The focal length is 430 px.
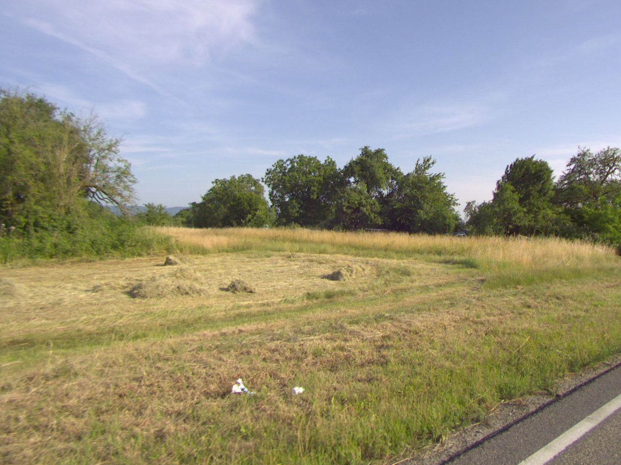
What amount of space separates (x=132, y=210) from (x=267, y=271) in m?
12.9

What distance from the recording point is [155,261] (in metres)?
21.6

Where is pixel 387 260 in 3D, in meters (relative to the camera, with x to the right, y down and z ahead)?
(3.67, 1.30, 19.99)

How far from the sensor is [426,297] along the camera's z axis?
11.2 meters

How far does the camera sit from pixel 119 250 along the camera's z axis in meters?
22.2

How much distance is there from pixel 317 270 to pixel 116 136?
1545 cm

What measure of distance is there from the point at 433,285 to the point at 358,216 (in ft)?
114

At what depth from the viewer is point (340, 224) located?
157ft

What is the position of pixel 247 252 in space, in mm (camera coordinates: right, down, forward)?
(-3577, 1127, 24827)

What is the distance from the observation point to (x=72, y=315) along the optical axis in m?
9.21

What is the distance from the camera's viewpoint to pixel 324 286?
45.2 feet

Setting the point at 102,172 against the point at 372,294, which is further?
the point at 102,172

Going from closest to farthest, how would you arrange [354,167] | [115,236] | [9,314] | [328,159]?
[9,314] → [115,236] → [354,167] → [328,159]

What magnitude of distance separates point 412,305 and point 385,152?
53.7 metres

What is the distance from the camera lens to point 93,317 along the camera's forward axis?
8979 mm

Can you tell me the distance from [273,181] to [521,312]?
57.3m

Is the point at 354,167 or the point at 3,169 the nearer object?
the point at 3,169

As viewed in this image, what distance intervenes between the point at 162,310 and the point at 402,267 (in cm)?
1033

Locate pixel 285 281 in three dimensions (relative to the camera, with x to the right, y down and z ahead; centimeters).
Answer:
(-82, 160, 1435)

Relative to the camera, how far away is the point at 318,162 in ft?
215

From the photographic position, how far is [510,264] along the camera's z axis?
55.6 feet

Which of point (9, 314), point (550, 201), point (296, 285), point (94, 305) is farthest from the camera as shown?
point (550, 201)

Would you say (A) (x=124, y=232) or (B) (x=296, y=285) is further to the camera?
(A) (x=124, y=232)
